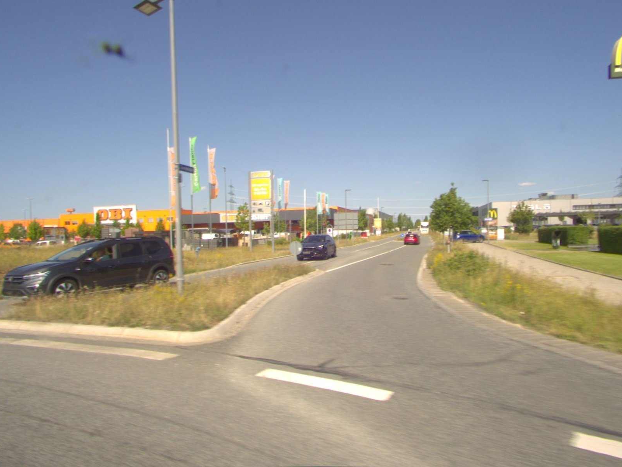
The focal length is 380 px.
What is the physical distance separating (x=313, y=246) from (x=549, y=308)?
17715 mm

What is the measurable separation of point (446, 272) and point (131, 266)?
34.2ft

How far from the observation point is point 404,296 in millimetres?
10356

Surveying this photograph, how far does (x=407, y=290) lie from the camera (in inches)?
444

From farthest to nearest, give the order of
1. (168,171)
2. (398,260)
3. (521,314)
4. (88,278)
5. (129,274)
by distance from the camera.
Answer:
(168,171), (398,260), (129,274), (88,278), (521,314)

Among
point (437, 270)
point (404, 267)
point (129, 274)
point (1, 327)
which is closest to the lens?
point (1, 327)

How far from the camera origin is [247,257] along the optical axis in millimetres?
26395

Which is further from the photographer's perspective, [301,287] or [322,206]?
[322,206]

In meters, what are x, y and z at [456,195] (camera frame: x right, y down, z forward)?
(11.38, -2.81, 29.51)

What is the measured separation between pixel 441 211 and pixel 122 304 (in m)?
25.3

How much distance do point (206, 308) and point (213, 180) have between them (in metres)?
29.7

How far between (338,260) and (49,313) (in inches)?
695

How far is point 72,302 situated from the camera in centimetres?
716

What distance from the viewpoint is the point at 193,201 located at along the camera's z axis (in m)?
32.7

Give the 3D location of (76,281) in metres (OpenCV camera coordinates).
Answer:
(-6.07, 1.20, 9.99)

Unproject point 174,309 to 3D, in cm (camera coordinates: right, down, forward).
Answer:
(-243, 130, 685)

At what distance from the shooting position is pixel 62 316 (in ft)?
22.9

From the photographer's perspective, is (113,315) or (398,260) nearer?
(113,315)

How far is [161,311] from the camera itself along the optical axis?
6.79 meters

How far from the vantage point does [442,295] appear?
10.5 m

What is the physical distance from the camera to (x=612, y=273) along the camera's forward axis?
12794mm

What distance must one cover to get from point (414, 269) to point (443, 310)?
32.6 feet
